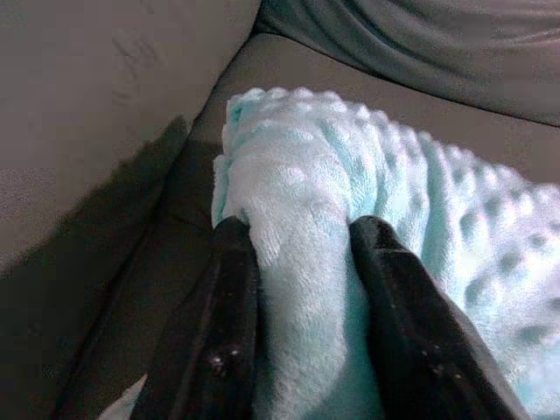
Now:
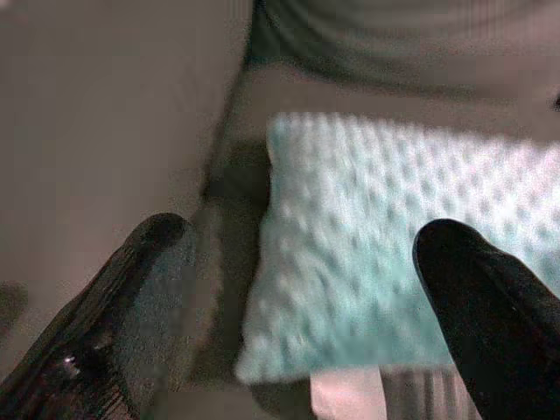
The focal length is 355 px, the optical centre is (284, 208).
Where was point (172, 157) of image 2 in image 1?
[95, 184]
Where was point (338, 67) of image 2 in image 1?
[378, 54]
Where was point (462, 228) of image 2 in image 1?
on the gripper
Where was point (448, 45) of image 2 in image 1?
[537, 44]
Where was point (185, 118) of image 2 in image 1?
[133, 117]
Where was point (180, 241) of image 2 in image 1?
on the gripper
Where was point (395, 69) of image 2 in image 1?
[455, 68]
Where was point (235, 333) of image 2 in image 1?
out of view
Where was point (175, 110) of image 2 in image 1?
[112, 106]
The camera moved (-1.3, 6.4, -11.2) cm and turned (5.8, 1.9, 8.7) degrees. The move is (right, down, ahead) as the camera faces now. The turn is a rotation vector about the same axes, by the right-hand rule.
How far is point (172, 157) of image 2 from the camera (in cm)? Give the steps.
In image 1: (95, 184)
Lens distortion: small
Corrected for the turn = (95, 184) rotated by (-5.8, -1.9, -8.7) degrees = (80, 250)
Shift in y = 250 - 157 = 93 px
Pixels from centre = 250 - 208 = 42 px
Depth = (focal length * move down - pixels from centre * move ahead) / shift = (355 * 6.4 - 42 * (-11.2)) / 93 = (2272 - (-470.4)) / 93 = 2742.4 / 93 = 29.5 cm
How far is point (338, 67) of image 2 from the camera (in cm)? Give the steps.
In image 1: (378, 54)
Lens distortion: small
Corrected for the turn = (378, 54) rotated by (-5.8, -1.9, -8.7) degrees = (342, 85)
Shift in y = 85 - 67 = 18 px
Pixels from centre = 85 - 208 = -123 px
Depth = (focal length * move down - pixels from centre * move ahead) / shift = (355 * 6.4 - (-123) * (-11.2)) / 18 = (2272 - 1377.6) / 18 = 894.4 / 18 = 49.7 cm
